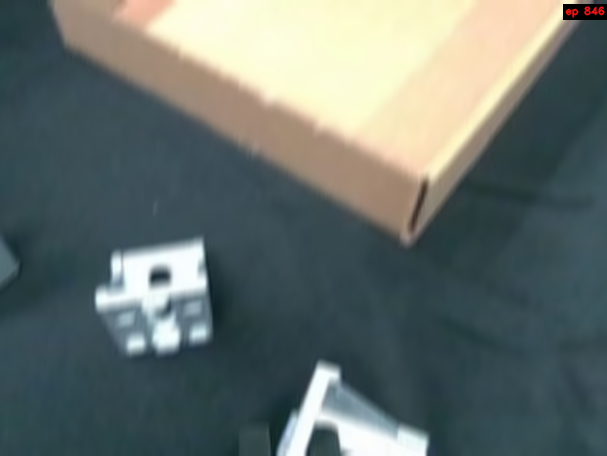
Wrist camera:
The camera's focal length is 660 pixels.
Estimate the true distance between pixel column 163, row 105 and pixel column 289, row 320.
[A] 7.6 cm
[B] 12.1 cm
[B]
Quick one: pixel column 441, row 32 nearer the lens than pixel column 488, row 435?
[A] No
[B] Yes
[A]
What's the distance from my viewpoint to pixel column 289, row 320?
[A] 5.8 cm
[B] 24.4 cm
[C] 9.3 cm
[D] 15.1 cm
[B]
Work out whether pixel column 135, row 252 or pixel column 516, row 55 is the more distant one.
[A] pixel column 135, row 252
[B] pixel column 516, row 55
[B]
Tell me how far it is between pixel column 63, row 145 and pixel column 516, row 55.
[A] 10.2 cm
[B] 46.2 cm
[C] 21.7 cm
[C]
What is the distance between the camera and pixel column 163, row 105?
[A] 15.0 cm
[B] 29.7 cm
[B]
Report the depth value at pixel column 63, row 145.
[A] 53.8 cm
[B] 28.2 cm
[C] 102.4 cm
[B]
